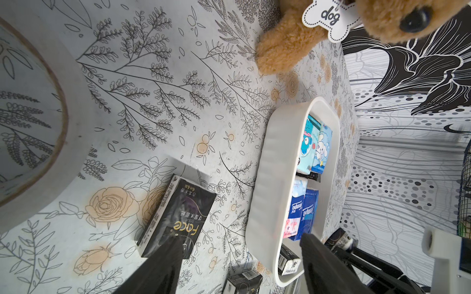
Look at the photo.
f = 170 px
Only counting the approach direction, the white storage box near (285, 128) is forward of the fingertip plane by 14.6 cm.
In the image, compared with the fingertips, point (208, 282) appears lower.
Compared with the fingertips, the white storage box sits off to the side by 6.3 cm to the right.
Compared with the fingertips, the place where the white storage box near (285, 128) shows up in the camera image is higher.
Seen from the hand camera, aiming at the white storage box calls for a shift up.
